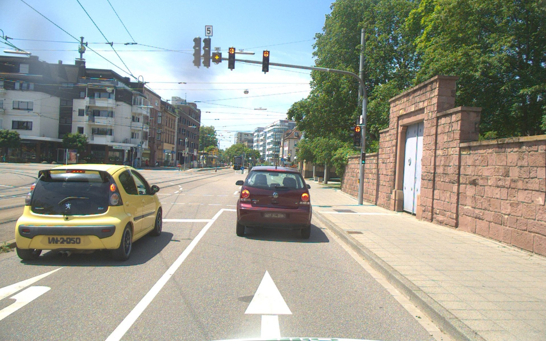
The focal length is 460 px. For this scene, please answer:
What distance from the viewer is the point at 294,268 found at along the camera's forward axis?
6939mm

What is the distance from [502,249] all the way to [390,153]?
924 centimetres

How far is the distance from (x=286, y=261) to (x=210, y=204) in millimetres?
9475

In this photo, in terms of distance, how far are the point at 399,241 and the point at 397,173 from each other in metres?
7.86

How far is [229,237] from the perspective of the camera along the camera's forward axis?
9.25 m

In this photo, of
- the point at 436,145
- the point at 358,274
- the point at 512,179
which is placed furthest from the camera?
the point at 436,145

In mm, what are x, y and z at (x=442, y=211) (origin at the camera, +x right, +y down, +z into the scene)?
(4339, 1093, 12039)

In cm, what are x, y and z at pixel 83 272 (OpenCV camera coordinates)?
(-272, 139, 644)

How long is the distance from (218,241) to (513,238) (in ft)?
18.4

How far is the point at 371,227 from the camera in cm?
1099

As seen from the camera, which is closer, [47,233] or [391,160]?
[47,233]

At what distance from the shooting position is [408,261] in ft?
22.6

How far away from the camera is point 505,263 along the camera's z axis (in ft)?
22.8

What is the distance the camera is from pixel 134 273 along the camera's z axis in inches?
252

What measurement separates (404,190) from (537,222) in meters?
8.19

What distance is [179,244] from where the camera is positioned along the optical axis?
27.5 ft

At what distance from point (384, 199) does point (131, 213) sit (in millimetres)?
12230

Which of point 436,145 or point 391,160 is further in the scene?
point 391,160

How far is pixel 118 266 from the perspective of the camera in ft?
22.2

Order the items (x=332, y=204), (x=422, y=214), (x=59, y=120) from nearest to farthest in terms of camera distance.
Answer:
(x=422, y=214) → (x=332, y=204) → (x=59, y=120)

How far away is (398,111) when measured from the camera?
16.3 m

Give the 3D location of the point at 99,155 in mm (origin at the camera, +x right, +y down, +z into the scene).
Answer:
(-28748, -1895, 74349)

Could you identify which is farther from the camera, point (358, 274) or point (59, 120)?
point (59, 120)
